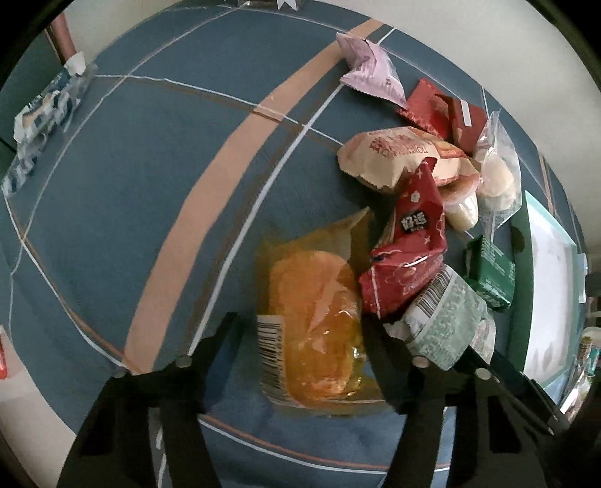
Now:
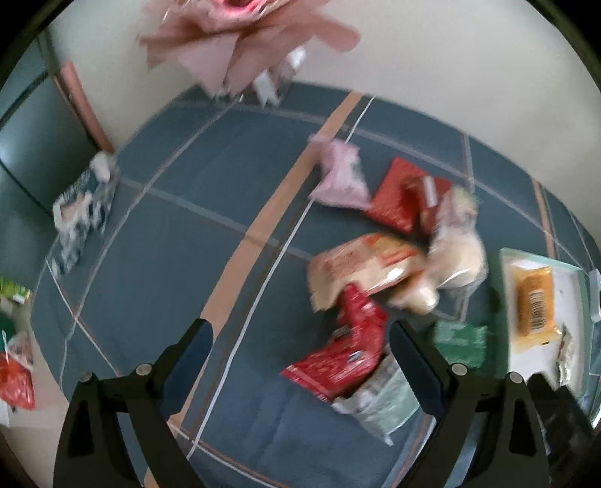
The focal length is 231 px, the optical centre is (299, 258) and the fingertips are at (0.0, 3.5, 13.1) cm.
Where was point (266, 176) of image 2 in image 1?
[280, 63]
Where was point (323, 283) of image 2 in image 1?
[374, 161]
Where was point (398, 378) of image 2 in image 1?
[452, 294]
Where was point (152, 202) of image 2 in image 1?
[132, 87]
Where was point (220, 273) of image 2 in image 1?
[217, 149]
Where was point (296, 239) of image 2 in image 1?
[321, 122]
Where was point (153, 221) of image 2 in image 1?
[129, 102]
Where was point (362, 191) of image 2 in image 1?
[399, 89]
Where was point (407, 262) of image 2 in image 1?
[458, 163]
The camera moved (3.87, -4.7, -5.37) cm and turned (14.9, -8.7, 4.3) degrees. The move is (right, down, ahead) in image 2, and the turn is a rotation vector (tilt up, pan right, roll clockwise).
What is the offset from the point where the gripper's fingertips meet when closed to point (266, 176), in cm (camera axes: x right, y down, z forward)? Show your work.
In image 1: (280, 63)
Lens distortion: too large to triangulate
Depth ≈ 26.5 cm
Right of the camera ≈ -4.0 cm
Down from the camera ≈ -9.8 cm
Offset = (right, down, depth) − fingertips = (-4.0, -9.8, 26.5) − (0.0, 3.5, 13.1) = (-4.0, -13.3, 13.4) cm
Between the fingers? no
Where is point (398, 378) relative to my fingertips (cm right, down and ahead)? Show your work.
In image 1: (452, 294)
Lens distortion: too large to triangulate
Depth ≈ 13.9 cm
Right of the camera ≈ 7.2 cm
Down from the camera ≈ 8.7 cm
Offset = (right, down, depth) − fingertips = (7.2, 8.7, 13.9) − (0.0, 3.5, 13.1) = (7.2, 5.2, 0.8) cm
Between the fingers? no
